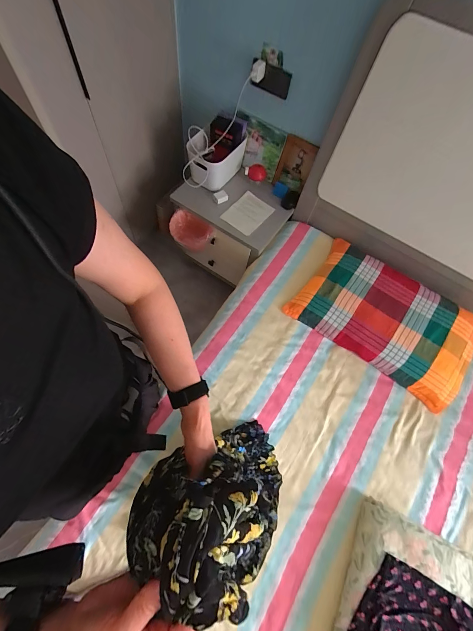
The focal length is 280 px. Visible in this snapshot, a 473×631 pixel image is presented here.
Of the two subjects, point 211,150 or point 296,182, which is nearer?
point 211,150

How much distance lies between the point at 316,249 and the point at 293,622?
1185 mm

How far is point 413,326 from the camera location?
1.005 m

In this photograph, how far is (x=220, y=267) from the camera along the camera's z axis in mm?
1363

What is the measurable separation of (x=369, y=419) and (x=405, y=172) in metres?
0.905

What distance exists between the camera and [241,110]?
1.108 metres

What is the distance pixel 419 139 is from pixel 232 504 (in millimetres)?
1193

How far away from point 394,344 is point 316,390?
31.3cm

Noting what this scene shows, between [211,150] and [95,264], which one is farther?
[211,150]

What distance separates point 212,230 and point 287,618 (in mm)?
1261

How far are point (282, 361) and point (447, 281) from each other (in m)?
0.711

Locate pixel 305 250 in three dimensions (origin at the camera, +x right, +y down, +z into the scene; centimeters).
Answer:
(28.5, -27.3, 120.0)

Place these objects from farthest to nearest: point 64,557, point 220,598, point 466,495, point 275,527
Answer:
point 466,495, point 275,527, point 64,557, point 220,598

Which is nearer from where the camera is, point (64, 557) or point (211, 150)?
point (64, 557)

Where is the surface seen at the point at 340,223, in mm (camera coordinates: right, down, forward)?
(407, -358, 1130)

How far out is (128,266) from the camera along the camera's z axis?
0.333 meters

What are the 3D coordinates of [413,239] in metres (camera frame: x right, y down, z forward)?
(0.862, -0.371, 1.415)

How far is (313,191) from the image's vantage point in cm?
110.7

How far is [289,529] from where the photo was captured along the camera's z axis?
79.2 centimetres

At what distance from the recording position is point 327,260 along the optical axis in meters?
1.137

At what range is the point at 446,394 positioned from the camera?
0.953 meters

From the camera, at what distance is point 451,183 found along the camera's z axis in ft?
3.659

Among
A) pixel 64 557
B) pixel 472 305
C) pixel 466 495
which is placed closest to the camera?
pixel 64 557
